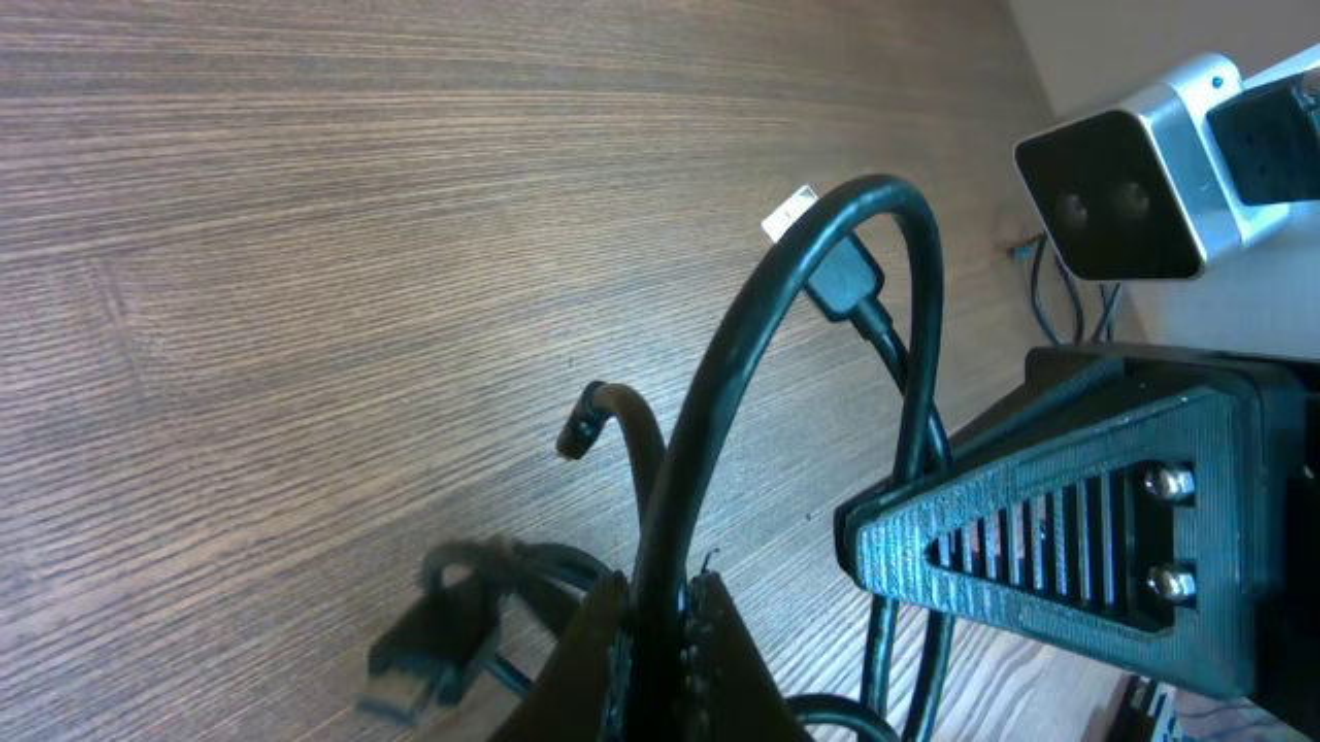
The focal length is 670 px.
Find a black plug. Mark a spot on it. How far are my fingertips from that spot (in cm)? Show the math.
Where the fingertips would meet: pixel (654, 609), depth ≈ 9.5 cm
Black plug: pixel (434, 650), depth ≈ 21.4 cm
Ahead = object depth - fingertip depth = 21.4 - 9.5 = 11.9 cm
Right of the fingertips ≈ -7.2 cm
Down from the fingertips ≈ 5.5 cm
Straight-line distance = √(ahead² + right² + down²) = √(11.9² + (-7.2)² + 5.5²) = 15.0 cm
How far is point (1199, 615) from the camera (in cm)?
13.2
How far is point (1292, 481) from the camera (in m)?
0.13
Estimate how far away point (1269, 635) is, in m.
0.13
